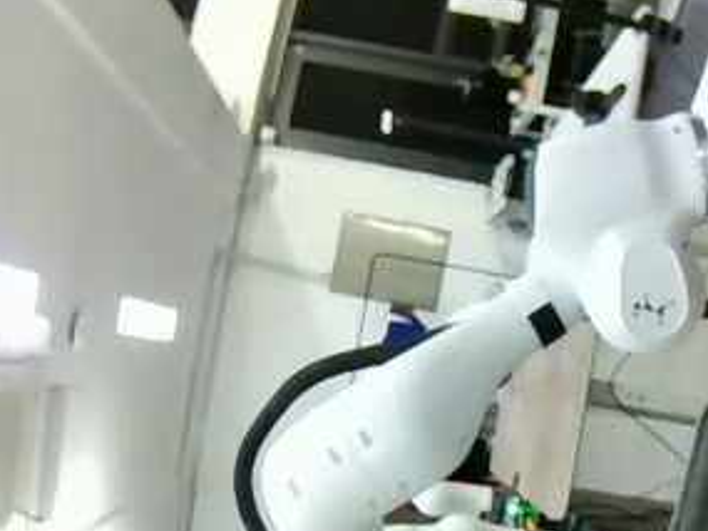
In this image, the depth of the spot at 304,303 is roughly 216 inches.
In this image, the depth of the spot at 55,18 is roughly 113 inches.
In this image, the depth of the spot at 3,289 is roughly 112 inches.
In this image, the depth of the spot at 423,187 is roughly 219 inches.
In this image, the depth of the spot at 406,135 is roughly 221 inches.
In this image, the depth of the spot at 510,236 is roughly 216 inches.
